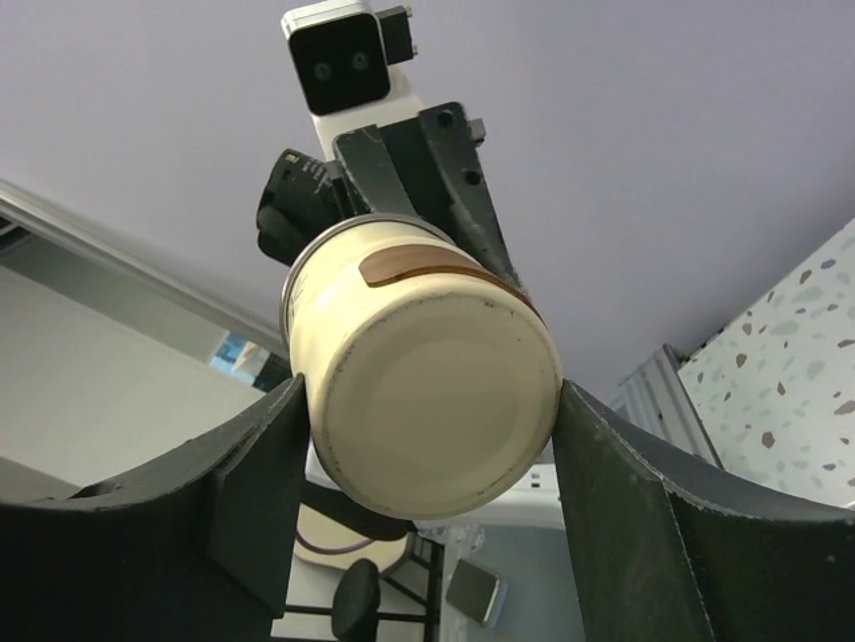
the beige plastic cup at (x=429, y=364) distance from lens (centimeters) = 12.3
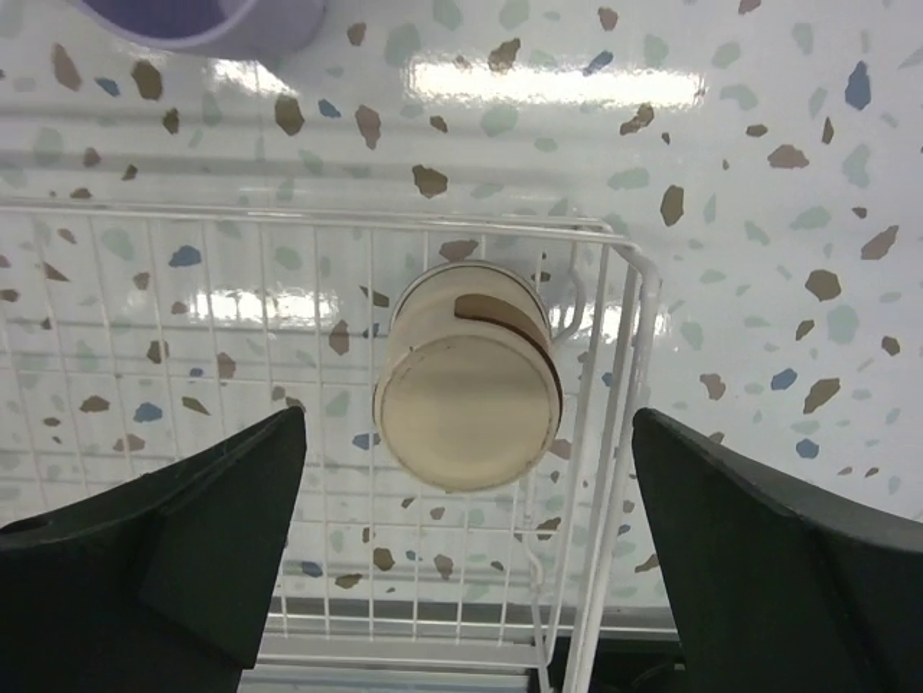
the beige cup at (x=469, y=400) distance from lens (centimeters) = 19.3
